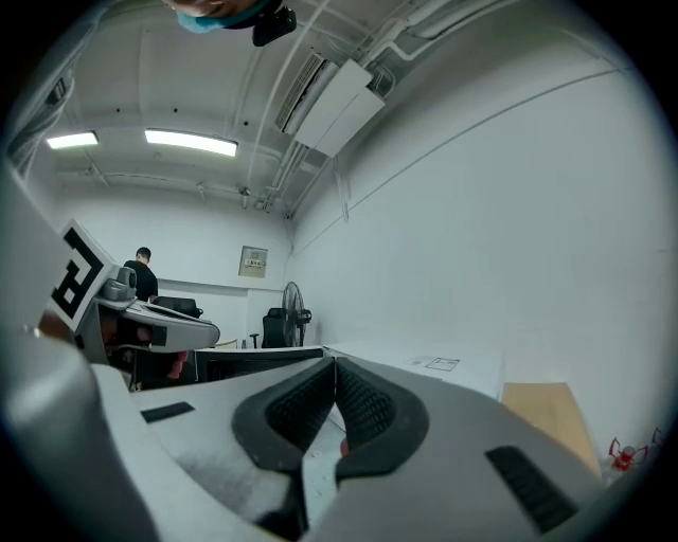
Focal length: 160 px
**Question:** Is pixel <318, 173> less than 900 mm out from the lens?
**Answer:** No.

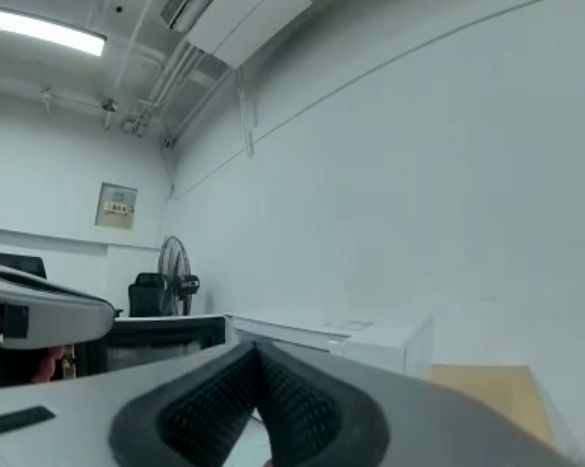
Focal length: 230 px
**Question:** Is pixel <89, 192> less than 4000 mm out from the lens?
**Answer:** Yes.

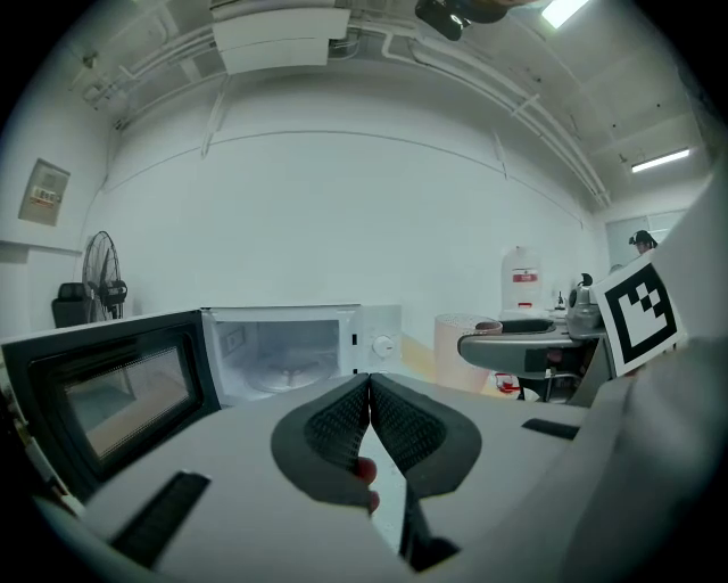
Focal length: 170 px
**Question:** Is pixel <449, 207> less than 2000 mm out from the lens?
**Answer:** Yes.

